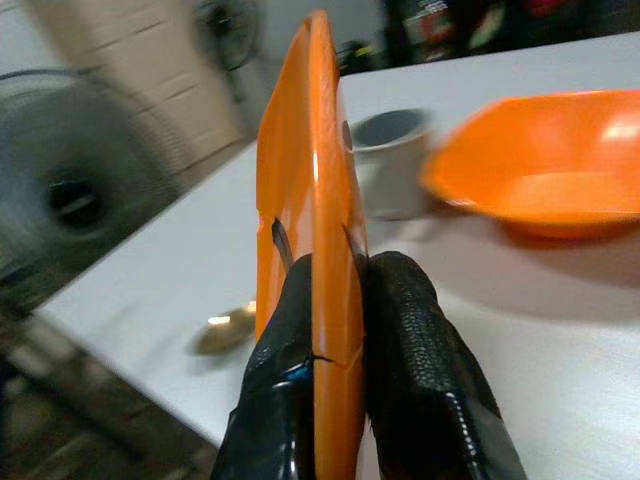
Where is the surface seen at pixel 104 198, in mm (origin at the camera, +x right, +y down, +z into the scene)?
(-409, -72, 776)

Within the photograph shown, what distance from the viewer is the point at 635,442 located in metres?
0.182

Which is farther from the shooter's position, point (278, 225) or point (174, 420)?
point (174, 420)

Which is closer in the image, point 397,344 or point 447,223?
point 397,344

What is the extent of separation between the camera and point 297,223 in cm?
17.1

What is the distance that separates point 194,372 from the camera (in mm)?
311

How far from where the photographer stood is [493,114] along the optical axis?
1.192ft

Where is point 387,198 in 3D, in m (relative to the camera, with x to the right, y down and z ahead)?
(0.061, -0.033, 0.356)

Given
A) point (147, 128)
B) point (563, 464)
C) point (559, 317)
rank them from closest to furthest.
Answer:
point (563, 464), point (559, 317), point (147, 128)

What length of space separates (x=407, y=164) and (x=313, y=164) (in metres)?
0.288

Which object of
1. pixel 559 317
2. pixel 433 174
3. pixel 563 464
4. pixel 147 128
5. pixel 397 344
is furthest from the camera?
pixel 147 128

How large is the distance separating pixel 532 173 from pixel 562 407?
20.9 cm

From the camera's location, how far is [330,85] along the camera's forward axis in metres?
0.078

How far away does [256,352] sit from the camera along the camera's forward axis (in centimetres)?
6.7

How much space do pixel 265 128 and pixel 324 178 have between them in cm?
15.2

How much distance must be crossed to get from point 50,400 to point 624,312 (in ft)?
3.366

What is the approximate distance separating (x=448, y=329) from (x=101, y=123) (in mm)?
851

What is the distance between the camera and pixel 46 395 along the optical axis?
2.815 ft

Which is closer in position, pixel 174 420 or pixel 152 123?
pixel 174 420

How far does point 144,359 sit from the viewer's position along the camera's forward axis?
345 millimetres

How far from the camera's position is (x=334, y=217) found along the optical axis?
6.3 cm

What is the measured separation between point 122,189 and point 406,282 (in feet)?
2.736

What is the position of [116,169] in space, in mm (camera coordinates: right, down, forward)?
(-391, -129, 786)
